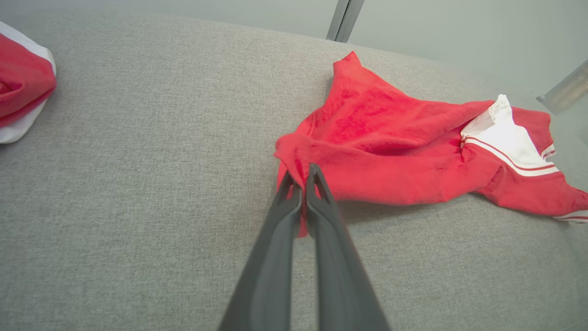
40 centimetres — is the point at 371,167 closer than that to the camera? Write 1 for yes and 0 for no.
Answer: 1
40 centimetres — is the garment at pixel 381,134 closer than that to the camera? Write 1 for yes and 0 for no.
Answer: 1
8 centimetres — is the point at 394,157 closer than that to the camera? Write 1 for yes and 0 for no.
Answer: 0
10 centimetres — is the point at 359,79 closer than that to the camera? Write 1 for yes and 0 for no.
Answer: 0
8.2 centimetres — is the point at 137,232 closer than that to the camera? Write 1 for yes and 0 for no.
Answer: 0
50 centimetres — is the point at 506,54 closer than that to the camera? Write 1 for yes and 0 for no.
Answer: 0
